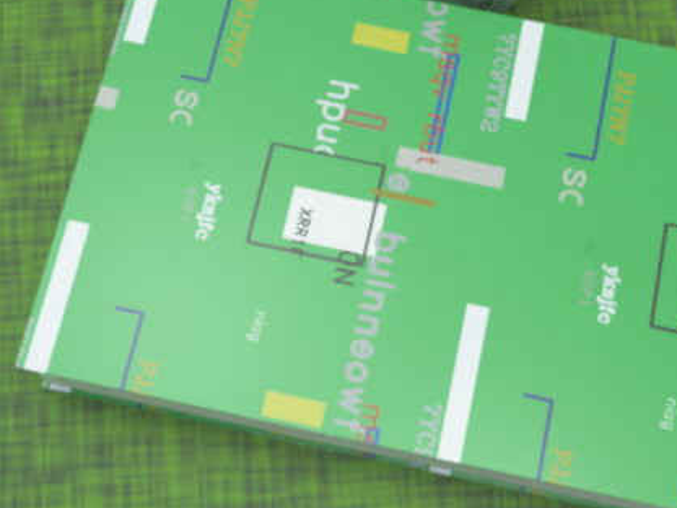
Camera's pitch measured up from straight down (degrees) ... 20
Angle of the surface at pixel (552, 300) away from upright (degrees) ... 90
